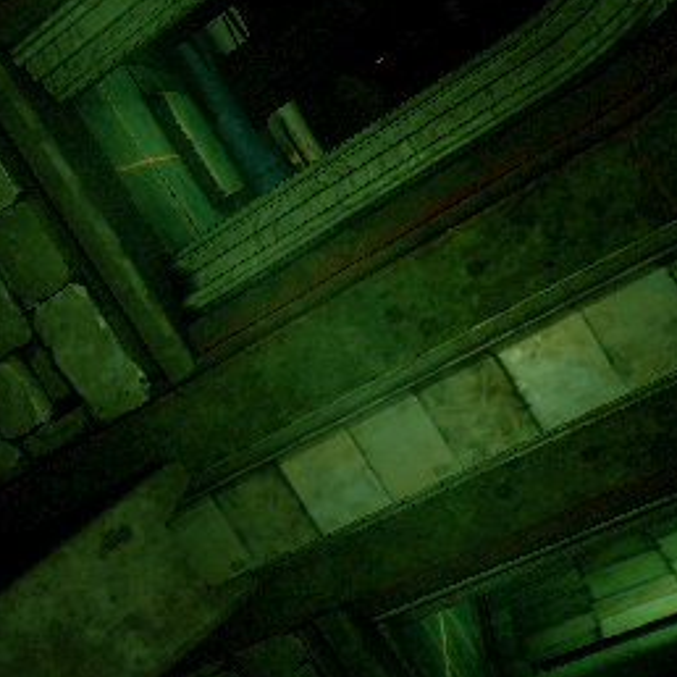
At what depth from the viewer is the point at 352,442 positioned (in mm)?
4532

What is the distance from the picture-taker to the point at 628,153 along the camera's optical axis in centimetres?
432

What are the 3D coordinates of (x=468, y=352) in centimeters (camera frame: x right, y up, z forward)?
(60, -8, 447)

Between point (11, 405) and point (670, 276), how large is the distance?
138 inches

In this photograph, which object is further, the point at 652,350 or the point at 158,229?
the point at 158,229

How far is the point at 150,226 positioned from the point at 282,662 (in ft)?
9.43

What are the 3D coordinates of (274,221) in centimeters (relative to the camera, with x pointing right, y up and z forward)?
(-40, 68, 495)

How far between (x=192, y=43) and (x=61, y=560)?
9.72 metres

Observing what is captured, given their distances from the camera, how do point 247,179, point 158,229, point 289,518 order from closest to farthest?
point 289,518 < point 158,229 < point 247,179

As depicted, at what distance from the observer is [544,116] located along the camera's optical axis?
14.7ft

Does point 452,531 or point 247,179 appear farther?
point 247,179

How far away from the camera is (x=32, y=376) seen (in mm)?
4899

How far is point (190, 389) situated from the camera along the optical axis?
470 centimetres

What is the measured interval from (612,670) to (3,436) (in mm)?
4585

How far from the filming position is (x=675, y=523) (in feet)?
27.6

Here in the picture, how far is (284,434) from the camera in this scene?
4.73 m

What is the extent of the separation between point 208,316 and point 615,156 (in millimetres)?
2168

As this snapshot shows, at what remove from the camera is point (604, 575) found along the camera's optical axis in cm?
818

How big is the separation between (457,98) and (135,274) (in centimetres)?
200

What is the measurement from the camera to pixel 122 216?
4.93 meters

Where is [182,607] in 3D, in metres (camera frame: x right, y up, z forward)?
(-0.90, -1.54, 4.70)

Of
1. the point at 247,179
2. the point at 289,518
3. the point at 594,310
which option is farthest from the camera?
the point at 247,179

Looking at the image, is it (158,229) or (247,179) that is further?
(247,179)
